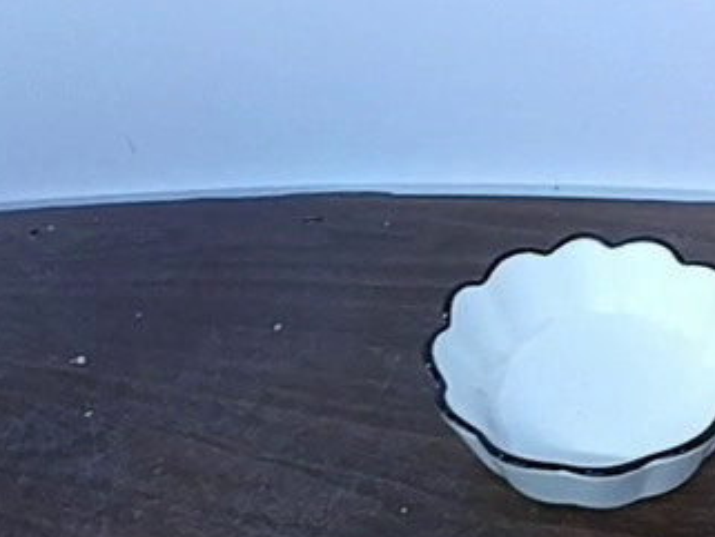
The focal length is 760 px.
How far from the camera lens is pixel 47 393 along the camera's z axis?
44.8 cm

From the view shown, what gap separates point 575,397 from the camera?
323mm

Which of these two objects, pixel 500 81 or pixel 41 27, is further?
pixel 41 27

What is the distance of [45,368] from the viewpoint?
1.537ft

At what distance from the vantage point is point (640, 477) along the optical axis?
251 millimetres

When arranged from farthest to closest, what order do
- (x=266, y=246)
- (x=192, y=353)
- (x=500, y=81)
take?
(x=266, y=246), (x=500, y=81), (x=192, y=353)

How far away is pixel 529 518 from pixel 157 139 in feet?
1.491

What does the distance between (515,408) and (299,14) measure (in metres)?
0.310

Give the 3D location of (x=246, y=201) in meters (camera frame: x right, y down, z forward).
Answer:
(-0.084, -0.051, 0.567)

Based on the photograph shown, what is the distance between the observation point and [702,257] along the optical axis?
386mm

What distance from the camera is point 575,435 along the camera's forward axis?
0.308 meters

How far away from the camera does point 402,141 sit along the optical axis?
1.711 feet

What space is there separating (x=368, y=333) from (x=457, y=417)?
131 mm

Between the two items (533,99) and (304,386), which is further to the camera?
(533,99)

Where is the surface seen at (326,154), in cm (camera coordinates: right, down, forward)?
(-2.4, -8.3, 55.2)

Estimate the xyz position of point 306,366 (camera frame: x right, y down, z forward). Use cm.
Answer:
(-2.7, 5.1, 40.0)

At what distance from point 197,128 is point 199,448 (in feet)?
0.984

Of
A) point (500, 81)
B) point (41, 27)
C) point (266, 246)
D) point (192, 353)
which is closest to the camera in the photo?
point (192, 353)

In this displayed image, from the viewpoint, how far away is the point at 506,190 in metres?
0.502

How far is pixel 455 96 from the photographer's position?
0.485m

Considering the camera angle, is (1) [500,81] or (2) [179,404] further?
(1) [500,81]

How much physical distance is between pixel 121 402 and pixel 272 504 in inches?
5.32

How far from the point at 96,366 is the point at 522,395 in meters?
0.268
